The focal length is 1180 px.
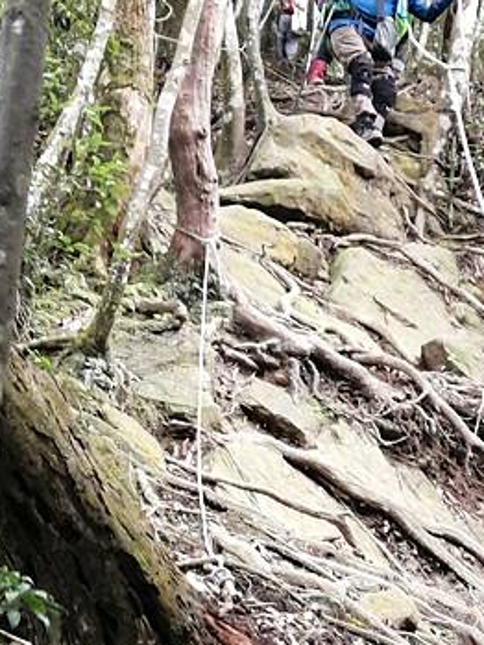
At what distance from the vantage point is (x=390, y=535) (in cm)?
509

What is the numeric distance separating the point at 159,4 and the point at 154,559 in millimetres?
6940

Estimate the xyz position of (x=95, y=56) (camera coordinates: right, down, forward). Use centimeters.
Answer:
(-53, -96, 423)

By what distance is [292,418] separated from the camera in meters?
5.36

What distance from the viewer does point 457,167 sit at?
369 inches

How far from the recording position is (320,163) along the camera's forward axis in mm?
8082

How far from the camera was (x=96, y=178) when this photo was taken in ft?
15.5

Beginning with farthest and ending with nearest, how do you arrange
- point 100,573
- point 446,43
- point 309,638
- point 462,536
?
point 446,43
point 462,536
point 309,638
point 100,573

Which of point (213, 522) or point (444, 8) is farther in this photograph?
point (444, 8)

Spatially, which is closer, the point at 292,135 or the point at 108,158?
the point at 108,158

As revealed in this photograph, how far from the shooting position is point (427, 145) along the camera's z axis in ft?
30.6

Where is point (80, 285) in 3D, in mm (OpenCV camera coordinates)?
(-671, -155, 4941)

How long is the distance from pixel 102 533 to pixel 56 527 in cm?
10

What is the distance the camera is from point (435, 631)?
427cm

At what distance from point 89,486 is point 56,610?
0.87 ft

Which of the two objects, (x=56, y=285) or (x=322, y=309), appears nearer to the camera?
(x=56, y=285)

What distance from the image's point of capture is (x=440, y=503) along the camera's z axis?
583 cm

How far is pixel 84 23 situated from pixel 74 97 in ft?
3.22

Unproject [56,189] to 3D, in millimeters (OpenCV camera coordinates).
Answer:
(-676, -485, 4314)

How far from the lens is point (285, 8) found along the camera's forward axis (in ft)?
38.7

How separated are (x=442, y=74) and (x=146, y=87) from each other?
531 centimetres

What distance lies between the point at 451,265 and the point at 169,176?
7.55 ft

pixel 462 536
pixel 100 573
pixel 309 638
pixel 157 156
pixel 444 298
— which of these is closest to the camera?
pixel 100 573
